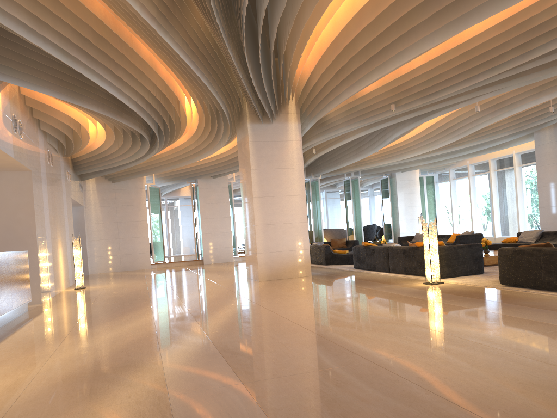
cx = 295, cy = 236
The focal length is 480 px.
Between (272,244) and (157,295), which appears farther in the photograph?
(272,244)

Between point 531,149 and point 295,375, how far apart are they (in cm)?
1756

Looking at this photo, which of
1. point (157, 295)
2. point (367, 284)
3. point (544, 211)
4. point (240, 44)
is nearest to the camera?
point (240, 44)

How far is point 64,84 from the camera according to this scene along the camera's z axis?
7.88 m

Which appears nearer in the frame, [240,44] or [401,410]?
[401,410]

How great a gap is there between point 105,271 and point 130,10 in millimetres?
15042

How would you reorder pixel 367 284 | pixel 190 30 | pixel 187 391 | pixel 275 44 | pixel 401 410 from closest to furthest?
pixel 401 410, pixel 187 391, pixel 190 30, pixel 367 284, pixel 275 44

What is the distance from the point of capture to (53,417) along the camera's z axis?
295cm

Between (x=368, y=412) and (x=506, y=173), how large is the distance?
1910 cm

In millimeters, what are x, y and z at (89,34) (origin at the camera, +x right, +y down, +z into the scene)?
(-2713, -2673, 6361)

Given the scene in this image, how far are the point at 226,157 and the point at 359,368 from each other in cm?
1438

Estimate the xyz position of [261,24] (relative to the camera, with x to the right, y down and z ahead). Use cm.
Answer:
(-42, -261, 594)

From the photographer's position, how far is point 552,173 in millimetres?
14191

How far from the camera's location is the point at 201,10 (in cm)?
594

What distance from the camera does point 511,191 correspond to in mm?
19411

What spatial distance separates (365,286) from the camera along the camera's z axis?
27.9ft

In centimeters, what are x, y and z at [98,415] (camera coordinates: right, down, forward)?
(-120, 108, 294)

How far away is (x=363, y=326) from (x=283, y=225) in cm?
613

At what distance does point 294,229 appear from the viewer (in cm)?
1101

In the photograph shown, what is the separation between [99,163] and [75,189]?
155 centimetres

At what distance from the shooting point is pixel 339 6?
21.3 feet

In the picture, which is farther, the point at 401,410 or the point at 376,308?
the point at 376,308

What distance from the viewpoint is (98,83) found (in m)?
7.38
